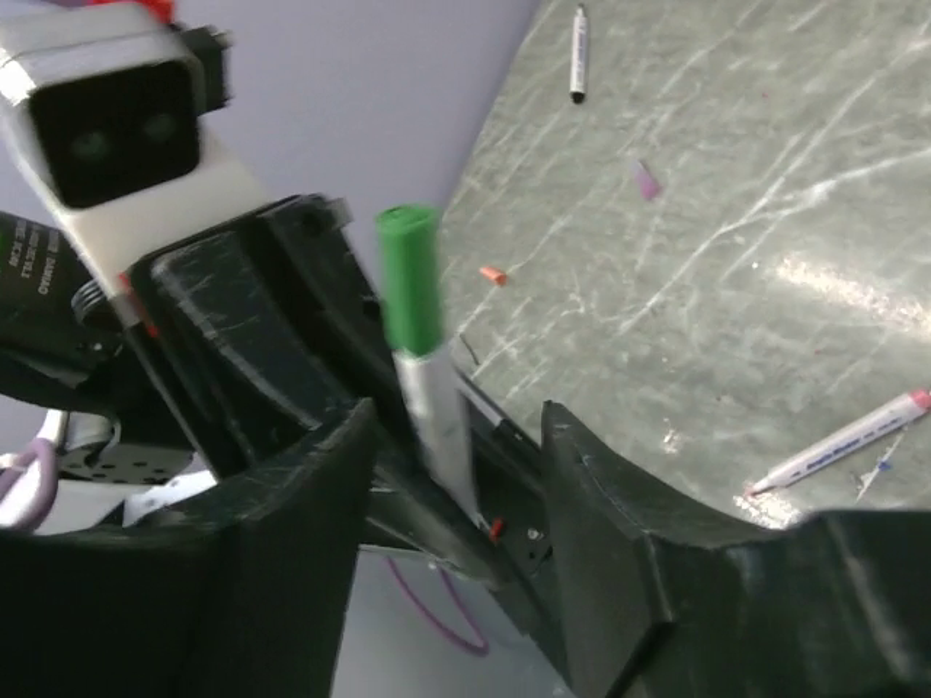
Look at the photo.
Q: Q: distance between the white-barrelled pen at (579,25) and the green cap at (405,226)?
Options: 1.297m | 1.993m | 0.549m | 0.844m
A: 0.549m
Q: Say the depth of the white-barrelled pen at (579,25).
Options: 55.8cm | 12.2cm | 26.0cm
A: 55.8cm
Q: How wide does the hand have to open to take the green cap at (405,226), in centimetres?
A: 1.1cm.
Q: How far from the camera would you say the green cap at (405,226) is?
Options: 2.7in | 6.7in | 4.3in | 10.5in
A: 4.3in
